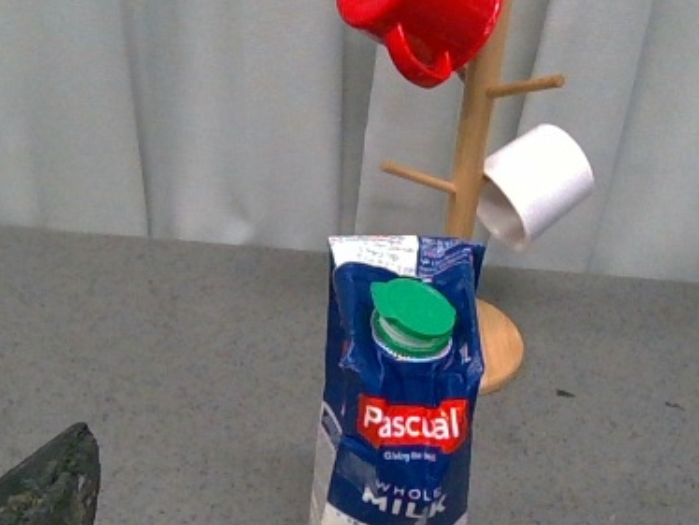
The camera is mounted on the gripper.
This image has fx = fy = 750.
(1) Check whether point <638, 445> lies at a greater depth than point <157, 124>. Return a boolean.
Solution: False
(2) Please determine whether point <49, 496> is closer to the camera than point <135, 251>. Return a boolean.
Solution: True
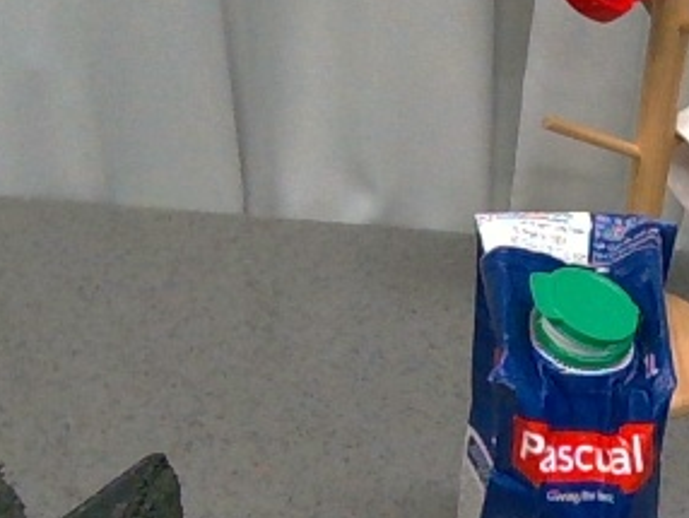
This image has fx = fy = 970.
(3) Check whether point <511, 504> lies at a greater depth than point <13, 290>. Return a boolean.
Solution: False
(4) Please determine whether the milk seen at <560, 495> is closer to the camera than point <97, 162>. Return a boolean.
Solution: True
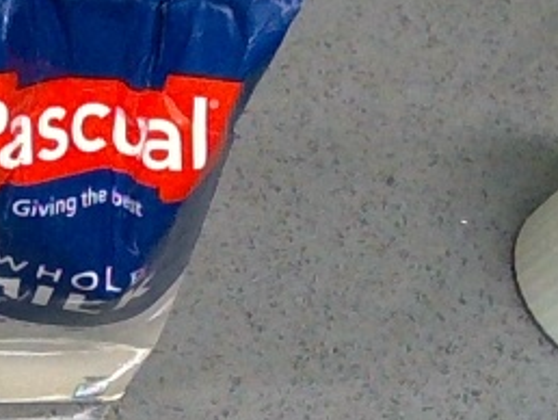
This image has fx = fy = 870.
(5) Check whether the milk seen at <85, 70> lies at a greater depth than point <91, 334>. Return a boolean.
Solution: False
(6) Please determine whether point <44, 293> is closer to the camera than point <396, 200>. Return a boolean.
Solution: True
